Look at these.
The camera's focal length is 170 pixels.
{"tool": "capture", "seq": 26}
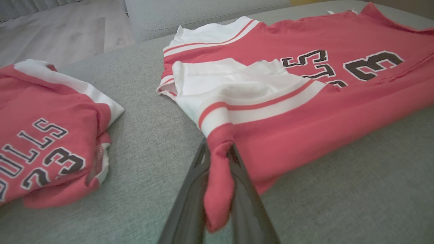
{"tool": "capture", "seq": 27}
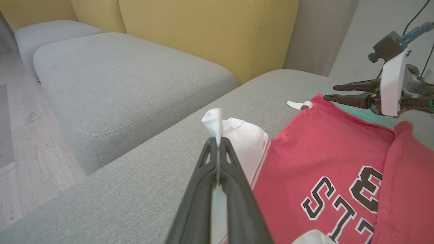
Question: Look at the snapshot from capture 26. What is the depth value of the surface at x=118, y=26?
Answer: 1437 mm.

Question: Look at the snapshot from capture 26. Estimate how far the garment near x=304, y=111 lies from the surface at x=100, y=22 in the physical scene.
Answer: 2139 mm.

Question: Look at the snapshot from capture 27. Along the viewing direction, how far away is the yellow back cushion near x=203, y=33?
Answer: 705 mm.

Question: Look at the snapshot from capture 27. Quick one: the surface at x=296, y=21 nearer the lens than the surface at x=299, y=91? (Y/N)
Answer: N.

